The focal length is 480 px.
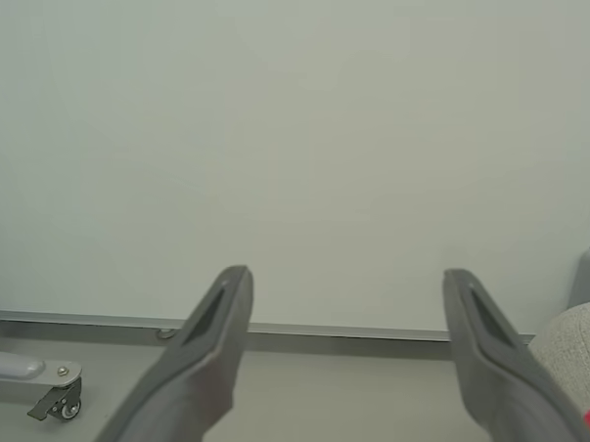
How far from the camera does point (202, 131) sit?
63.5cm

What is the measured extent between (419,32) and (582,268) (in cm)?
38.8

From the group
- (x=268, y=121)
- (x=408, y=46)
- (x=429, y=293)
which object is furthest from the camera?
(x=429, y=293)

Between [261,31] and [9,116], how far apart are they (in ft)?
1.202

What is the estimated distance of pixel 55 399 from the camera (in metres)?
0.696

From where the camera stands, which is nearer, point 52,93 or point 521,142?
point 521,142

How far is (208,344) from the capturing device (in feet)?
0.286

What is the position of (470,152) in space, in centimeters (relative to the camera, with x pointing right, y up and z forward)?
(22.1, 8.7, 59.2)

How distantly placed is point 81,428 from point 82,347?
19.0 centimetres

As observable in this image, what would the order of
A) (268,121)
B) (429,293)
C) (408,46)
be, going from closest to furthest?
(408,46) < (268,121) < (429,293)

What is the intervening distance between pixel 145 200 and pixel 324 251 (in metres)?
0.264

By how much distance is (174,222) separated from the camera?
70.5cm

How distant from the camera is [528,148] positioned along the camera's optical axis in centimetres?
57.7

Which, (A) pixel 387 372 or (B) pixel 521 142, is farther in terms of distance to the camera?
(A) pixel 387 372

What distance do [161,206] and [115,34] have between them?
0.229 meters

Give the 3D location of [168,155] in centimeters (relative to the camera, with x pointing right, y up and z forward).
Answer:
(-16.8, 8.6, 65.9)

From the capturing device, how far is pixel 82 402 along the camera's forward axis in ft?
2.480

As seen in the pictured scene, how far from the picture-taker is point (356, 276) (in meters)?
0.701

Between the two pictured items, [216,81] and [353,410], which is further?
[353,410]

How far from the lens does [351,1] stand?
21.13 inches

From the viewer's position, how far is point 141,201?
0.698 meters

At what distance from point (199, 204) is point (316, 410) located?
1.139 feet

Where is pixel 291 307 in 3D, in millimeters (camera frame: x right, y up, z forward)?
(-5, -136, 746)
